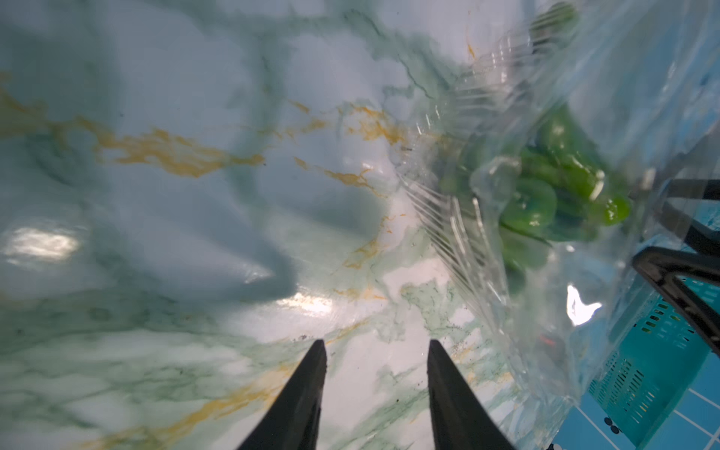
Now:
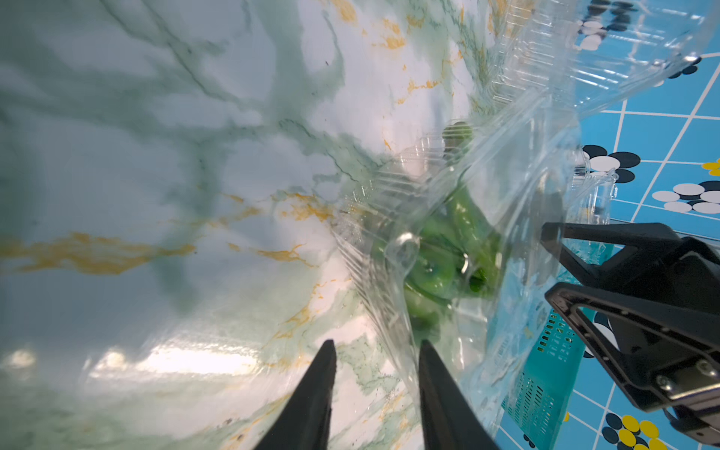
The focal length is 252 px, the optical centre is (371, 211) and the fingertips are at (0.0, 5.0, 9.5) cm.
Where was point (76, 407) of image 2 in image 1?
[176, 297]
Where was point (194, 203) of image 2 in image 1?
[259, 108]
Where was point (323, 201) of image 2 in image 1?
[393, 120]
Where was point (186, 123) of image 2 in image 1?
[247, 10]
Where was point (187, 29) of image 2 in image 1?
out of view
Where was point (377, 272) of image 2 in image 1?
[454, 207]
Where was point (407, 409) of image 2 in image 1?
[474, 364]
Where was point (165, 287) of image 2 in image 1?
[240, 197]
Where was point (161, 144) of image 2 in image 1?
[224, 36]
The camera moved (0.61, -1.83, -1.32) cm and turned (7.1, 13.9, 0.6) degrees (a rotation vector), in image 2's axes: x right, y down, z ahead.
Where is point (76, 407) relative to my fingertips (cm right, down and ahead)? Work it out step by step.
In image 1: (176, 297)
Lens distortion: small, but non-square pixels can throw off triangulation
Estimated depth ≈ 7.7 cm
Right of the camera ≈ -9.0 cm
Down from the camera ≈ 5.6 cm
Offset = (right, down, depth) − fingertips = (-9.0, 5.6, 7.7) − (0.0, 5.0, 9.5) = (-9.0, 0.6, -1.8) cm
Would closing now pinch that exact spot? no
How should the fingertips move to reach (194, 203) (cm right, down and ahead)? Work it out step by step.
In image 1: (259, 108)
Lens distortion: small, but non-square pixels can throw off triangulation
Estimated depth ≈ 8.7 cm
Right of the camera = (x − centre x) × depth ÷ focal length = (194 − 371) × 8.7 ÷ 252 = -6.1 cm
Down from the camera = (y − centre y) × depth ÷ focal length = (203 − 211) × 8.7 ÷ 252 = -0.3 cm
Offset = (right, down, depth) − fingertips = (-6.1, -0.3, 8.7) − (0.0, 5.0, 9.5) = (-6.1, -5.3, -0.8) cm
Would closing now pinch that exact spot? no
